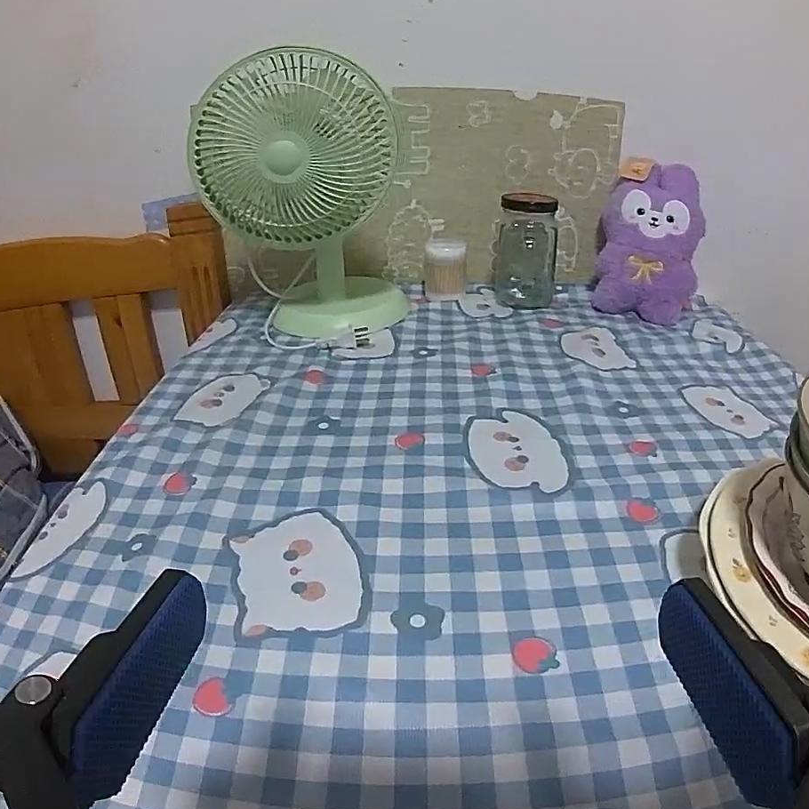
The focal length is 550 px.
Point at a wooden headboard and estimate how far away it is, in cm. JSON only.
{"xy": [42, 322], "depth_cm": 74.2}
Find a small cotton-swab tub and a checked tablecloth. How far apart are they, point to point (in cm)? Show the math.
Small cotton-swab tub: pixel (446, 268), depth: about 67.3 cm
Checked tablecloth: pixel (442, 508), depth: about 35.8 cm
Difference in the image plane: about 24.9 cm
Depth difference = 67.3 - 35.8 = 31.5 cm
Total distance = sqrt(difference in the image plane^2 + depth difference^2) = sqrt(24.9^2 + 31.5^2) = 40.2 cm
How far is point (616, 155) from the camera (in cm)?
65.6
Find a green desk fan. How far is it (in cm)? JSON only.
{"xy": [300, 197], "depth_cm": 48.7}
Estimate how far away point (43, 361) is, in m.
0.781
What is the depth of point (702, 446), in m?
0.414
